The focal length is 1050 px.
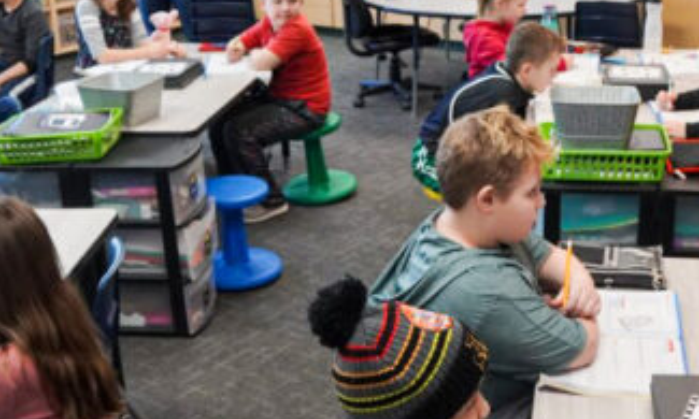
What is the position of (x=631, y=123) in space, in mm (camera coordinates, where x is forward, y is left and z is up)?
(3097, -840, 256)

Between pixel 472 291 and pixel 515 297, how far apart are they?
9 cm

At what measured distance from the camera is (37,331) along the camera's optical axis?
6.79 feet

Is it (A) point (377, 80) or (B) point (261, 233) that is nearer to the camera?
(B) point (261, 233)

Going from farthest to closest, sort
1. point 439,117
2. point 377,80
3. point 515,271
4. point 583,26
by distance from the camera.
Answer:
point 377,80
point 583,26
point 439,117
point 515,271

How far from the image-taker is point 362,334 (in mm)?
1433

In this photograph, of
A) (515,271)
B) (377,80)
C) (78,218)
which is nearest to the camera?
(515,271)

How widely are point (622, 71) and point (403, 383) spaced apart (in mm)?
3044

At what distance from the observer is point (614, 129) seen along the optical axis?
307 centimetres

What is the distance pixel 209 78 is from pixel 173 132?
77 centimetres

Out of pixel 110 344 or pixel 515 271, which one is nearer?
pixel 515 271

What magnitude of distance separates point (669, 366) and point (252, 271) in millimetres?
2554

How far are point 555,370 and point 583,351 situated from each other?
68mm

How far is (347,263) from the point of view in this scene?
4563 mm

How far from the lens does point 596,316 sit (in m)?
2.25

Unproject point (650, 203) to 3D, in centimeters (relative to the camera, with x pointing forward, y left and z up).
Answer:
(318, -92, 2)

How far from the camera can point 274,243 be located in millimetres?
4790

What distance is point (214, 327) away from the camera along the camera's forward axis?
406 cm

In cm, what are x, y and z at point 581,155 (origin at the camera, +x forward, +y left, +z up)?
(310, -69, 16)

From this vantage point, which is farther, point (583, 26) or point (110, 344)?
point (583, 26)

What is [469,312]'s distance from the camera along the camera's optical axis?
2.03 m

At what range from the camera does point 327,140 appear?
6.19 meters

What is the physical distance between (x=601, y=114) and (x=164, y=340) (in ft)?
6.14
